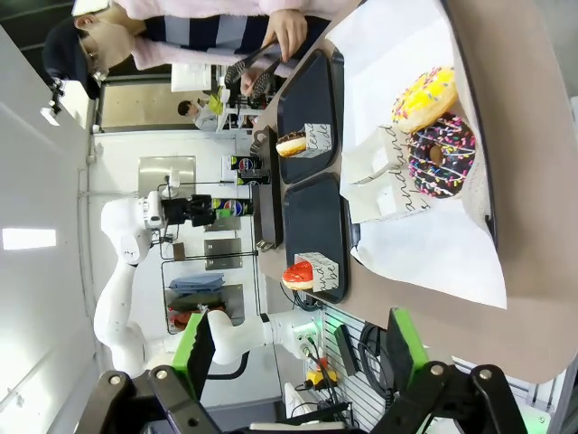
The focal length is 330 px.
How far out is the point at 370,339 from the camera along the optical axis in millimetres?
775

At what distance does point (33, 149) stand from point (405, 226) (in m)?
2.99

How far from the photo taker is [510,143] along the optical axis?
0.27 meters

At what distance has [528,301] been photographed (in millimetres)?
258

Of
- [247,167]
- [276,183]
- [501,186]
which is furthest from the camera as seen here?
[247,167]

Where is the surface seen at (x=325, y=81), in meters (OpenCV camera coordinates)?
(0.073, -0.287, 0.618)

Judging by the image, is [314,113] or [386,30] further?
[314,113]

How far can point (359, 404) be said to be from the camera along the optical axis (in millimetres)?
855

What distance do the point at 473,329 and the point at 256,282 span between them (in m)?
3.40

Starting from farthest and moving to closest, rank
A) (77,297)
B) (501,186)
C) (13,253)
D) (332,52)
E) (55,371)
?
(77,297) → (55,371) → (13,253) → (332,52) → (501,186)

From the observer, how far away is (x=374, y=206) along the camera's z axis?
438 mm

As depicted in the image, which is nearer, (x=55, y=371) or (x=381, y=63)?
(x=381, y=63)

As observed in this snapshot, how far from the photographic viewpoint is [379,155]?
0.41 m

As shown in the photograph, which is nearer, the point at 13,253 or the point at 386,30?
the point at 386,30

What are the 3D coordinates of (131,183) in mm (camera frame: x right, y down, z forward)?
(-1774, -442, 3361)

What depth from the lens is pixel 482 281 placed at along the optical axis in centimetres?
28.1

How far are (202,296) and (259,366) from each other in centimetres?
106.2

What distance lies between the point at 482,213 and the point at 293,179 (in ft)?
1.93

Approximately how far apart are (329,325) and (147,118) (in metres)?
3.37

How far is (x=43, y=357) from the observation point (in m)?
1.99

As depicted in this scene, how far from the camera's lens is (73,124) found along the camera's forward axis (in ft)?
9.34

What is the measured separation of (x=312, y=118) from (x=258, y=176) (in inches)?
15.74

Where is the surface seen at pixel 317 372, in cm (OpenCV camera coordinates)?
(9.7, 51.8, 106.0)
